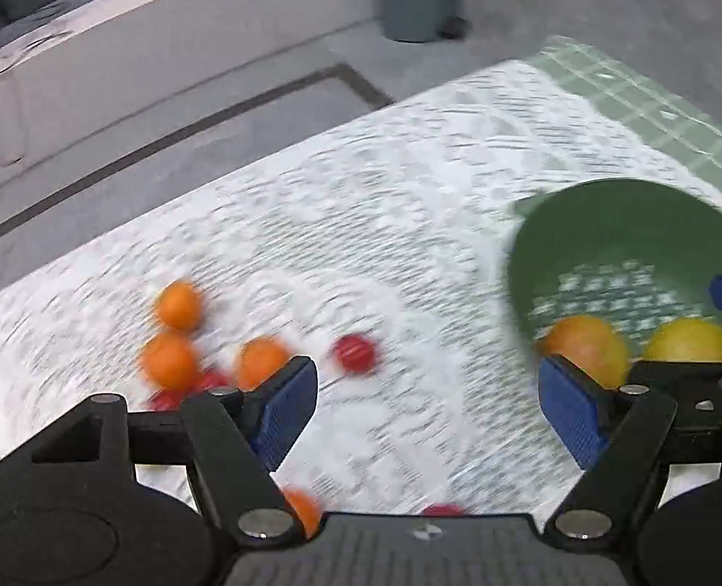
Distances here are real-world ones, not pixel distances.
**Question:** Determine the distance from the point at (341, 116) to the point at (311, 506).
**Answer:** ~112.7 cm.

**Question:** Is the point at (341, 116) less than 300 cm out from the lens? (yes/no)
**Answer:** Yes.

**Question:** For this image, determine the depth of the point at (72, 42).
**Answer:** ~119.1 cm.

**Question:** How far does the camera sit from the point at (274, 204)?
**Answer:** ~51.2 cm.

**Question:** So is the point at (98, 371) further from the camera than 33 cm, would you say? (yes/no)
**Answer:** Yes.

